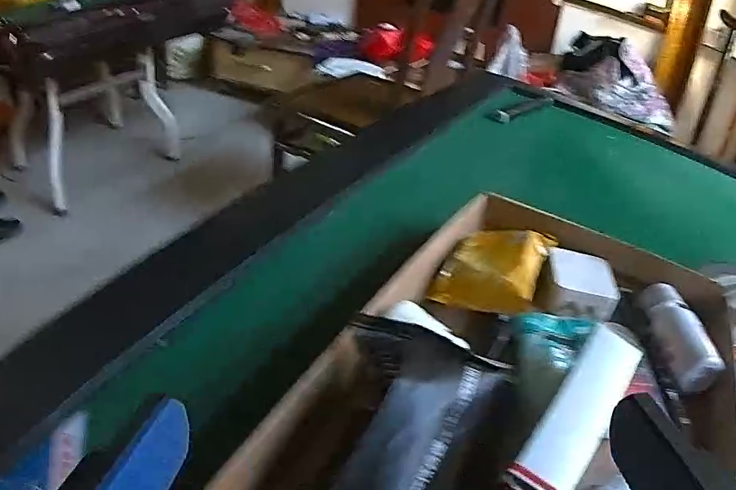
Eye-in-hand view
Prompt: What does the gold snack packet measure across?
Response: 5.7 centimetres or so.

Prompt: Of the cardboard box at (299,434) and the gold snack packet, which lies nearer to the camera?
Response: The cardboard box.

